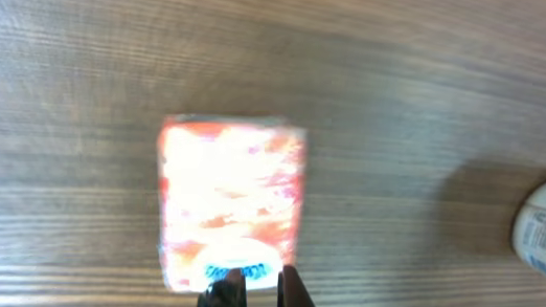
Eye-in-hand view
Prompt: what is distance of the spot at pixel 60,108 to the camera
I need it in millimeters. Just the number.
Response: 135

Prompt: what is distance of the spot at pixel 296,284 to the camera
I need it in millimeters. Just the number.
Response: 82

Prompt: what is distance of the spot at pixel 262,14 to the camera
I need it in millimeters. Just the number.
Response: 149

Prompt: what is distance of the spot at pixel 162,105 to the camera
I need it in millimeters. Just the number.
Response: 146

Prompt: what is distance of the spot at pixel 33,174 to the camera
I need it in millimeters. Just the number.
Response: 138

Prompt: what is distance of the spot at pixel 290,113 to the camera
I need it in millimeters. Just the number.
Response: 164

